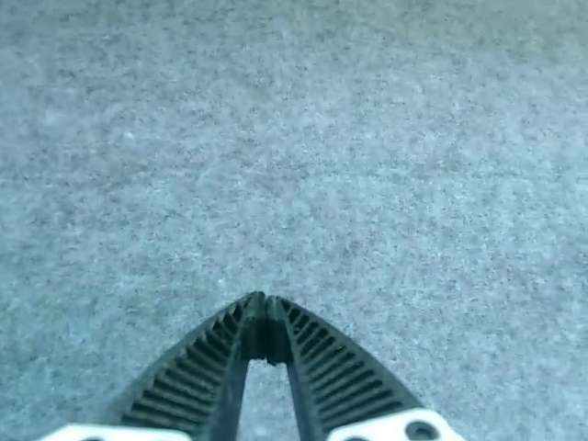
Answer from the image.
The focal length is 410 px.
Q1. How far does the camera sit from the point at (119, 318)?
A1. Estimated at 6.3 inches.

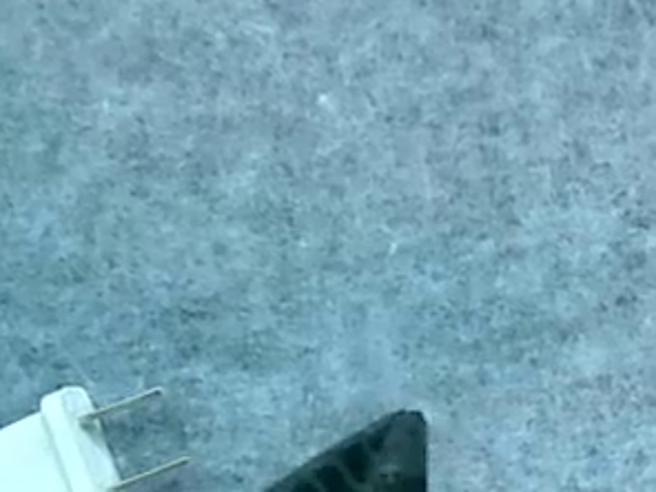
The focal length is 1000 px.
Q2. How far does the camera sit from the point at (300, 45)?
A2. Estimated at 7.2 inches.

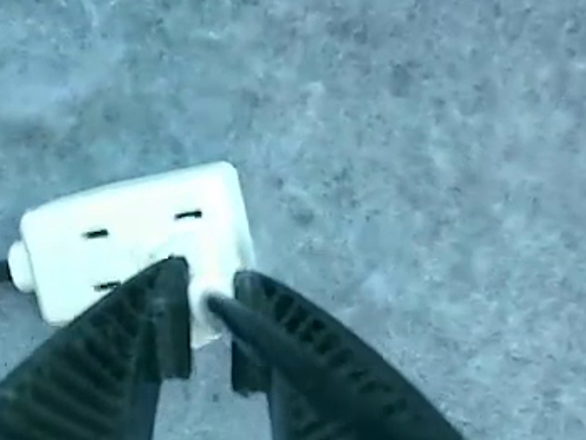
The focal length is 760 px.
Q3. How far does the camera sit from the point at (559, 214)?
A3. Estimated at 6.9 inches.

